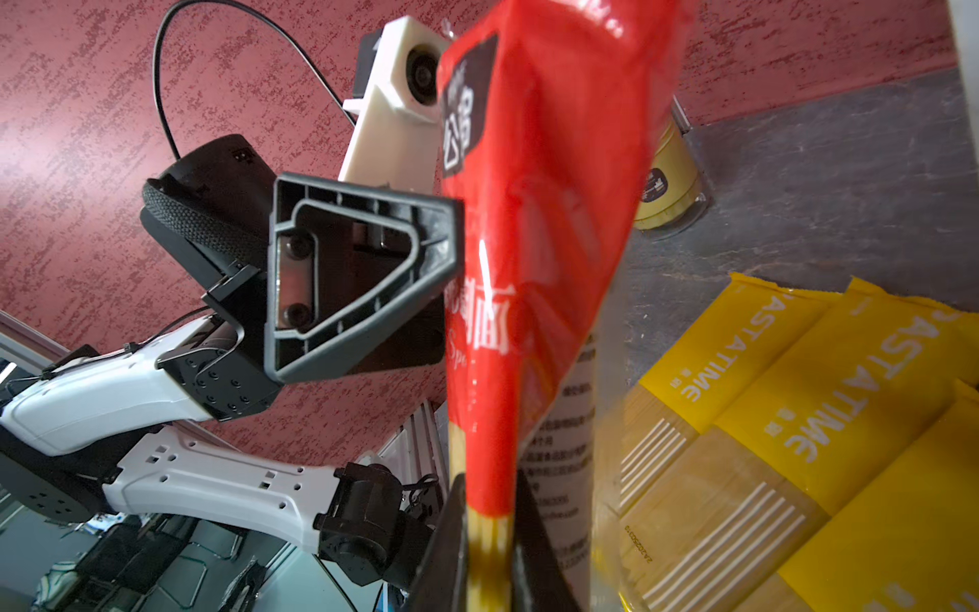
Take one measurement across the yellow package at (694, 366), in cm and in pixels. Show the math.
Real size ≈ 7.1 cm
Opposite edges: (673, 345), (730, 402)
Apparent size = √((730 - 673)² + (402 - 345)²) = 81 px
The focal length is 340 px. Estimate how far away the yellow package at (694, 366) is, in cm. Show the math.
Distance from the camera = focal length × real size / apparent size = 340 × 7.1 / 81 = 29.8 cm
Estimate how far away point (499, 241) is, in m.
0.064
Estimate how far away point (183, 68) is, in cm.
48.9
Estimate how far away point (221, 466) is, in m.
0.336
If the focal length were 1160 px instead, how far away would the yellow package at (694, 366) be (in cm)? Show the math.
Distance from the camera = focal length × real size / apparent size = 1160 × 7.1 / 81 = 101.7 cm
